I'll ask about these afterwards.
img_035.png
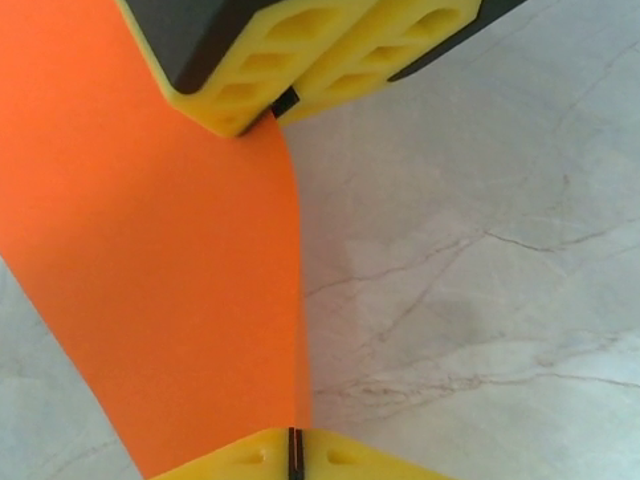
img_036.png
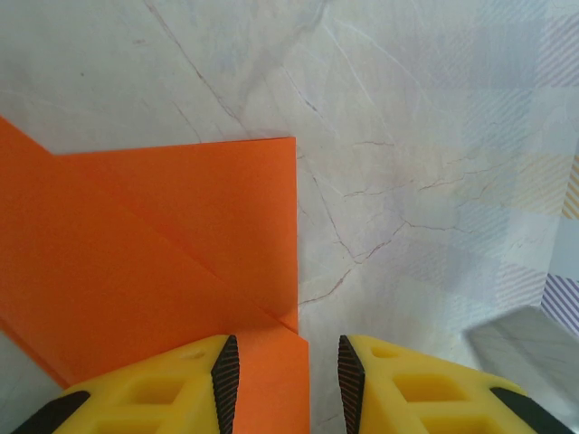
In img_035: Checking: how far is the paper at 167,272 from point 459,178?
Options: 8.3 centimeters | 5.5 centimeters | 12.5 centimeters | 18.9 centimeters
8.3 centimeters
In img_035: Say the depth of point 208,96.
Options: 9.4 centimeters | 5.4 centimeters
9.4 centimeters
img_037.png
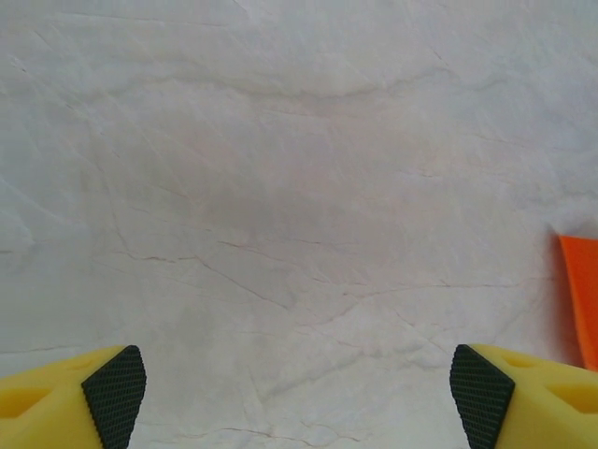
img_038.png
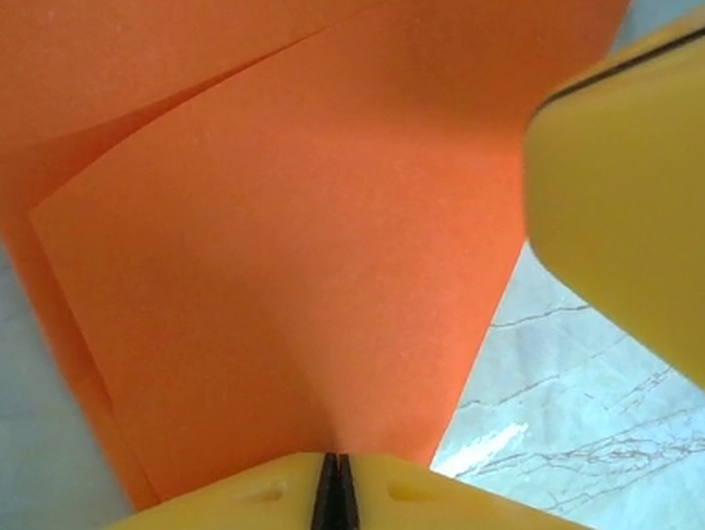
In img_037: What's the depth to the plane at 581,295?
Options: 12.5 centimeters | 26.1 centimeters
26.1 centimeters
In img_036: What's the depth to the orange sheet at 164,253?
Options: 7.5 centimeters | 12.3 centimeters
7.5 centimeters
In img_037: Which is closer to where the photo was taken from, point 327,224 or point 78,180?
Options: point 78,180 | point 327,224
point 78,180
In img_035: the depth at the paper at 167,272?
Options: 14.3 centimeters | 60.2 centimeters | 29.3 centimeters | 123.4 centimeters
14.3 centimeters
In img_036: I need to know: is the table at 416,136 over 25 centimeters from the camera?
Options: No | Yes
No
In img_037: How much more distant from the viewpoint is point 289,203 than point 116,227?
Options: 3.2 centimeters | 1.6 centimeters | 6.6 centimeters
3.2 centimeters
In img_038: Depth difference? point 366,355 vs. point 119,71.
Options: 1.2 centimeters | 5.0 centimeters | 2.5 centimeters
2.5 centimeters
